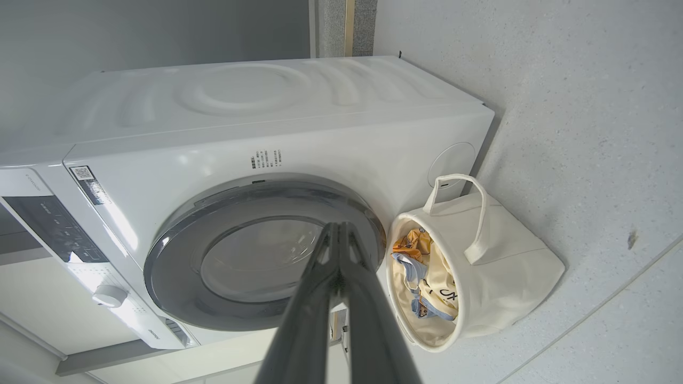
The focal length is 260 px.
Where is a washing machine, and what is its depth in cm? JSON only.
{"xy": [183, 169], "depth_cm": 39.6}
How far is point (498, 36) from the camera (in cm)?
51.2
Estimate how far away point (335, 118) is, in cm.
45.4
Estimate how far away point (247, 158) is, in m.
0.41
